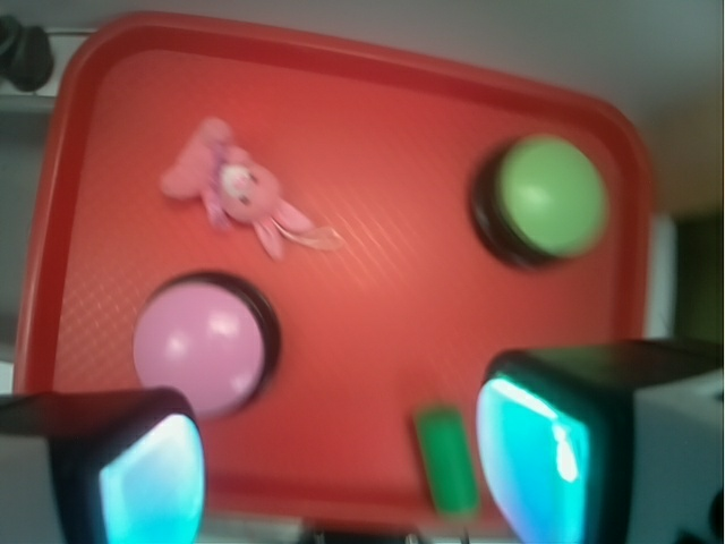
Query: What's the range from the camera to pixel (554, 256)?
Result: Roughly 24.1 cm.
Query: the depth at pixel (590, 90)?
Result: Roughly 25.6 cm.
Query: distance from camera to pixel (111, 168)?
Result: Roughly 23.4 cm.
Query: Work out how far pixel (429, 23) is from the camera's viewpoint.
Result: Roughly 24.3 cm.
Query: Say the depth of pixel (44, 317).
Result: Roughly 21.9 cm.
Query: Based on this photo, what's the distance between pixel (554, 256) and pixel (546, 227)?
Result: Roughly 2.3 cm.
Query: From the camera, how far is pixel (566, 237)?
Result: Roughly 23.2 cm.
Query: What distance is pixel (546, 227) from the camera at?
Result: Roughly 23.1 cm.
